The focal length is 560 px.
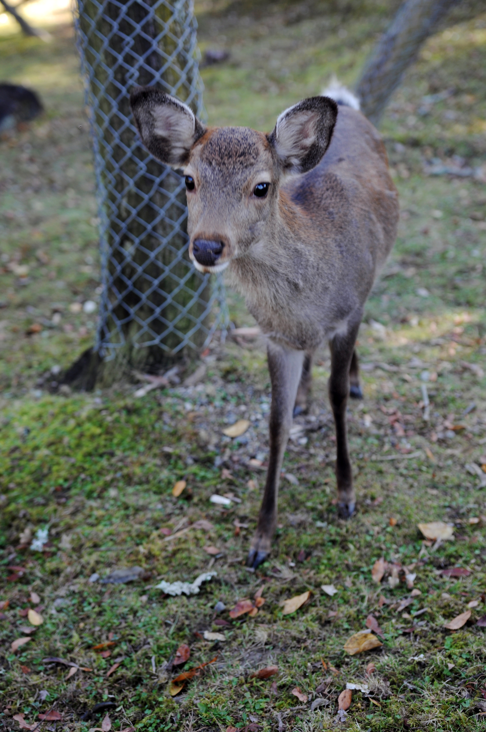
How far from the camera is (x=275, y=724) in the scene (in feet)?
7.04

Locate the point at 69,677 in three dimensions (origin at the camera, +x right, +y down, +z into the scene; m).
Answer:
(-0.75, 1.35, 2.41)

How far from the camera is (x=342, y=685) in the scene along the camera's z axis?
7.32 ft

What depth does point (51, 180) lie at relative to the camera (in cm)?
767

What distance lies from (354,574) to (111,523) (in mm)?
1347

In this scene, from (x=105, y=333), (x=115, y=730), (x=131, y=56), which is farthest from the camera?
(x=105, y=333)

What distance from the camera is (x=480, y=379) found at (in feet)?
13.1

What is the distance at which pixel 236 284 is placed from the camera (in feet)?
8.70

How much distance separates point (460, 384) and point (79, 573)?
9.15ft

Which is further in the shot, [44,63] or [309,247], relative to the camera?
[44,63]

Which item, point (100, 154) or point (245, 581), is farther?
point (100, 154)

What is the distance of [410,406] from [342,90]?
2.33m

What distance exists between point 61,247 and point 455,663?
211 inches

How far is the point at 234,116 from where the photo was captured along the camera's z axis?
27.7 ft

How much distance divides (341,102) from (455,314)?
2.00 m

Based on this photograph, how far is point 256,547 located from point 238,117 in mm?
7182

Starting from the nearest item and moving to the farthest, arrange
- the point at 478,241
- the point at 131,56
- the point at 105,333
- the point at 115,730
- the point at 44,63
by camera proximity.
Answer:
the point at 115,730, the point at 131,56, the point at 105,333, the point at 478,241, the point at 44,63

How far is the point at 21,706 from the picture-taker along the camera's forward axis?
2303 millimetres

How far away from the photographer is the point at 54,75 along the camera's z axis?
12.6m

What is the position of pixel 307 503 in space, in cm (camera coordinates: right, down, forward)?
(37, 78, 317)

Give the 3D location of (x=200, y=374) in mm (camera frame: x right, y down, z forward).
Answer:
(-300, 60, 3912)

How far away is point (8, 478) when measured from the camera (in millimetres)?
3324

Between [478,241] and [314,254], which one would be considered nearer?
[314,254]
